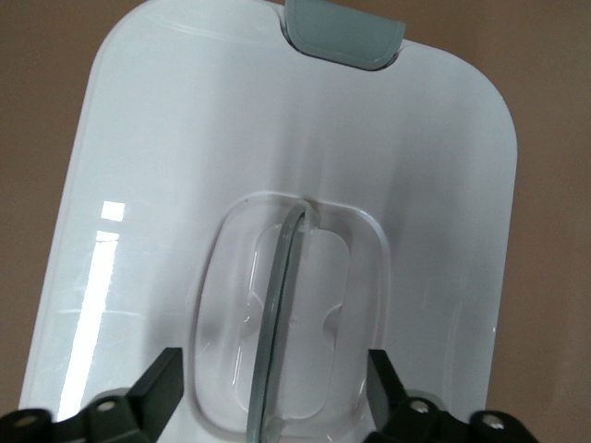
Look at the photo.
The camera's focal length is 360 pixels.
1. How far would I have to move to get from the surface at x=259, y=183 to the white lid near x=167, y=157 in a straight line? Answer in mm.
46
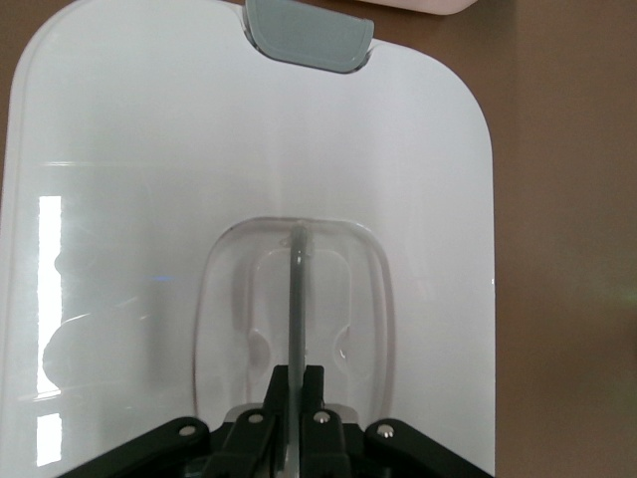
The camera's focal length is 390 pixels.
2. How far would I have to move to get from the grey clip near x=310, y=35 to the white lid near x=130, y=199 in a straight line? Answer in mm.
147
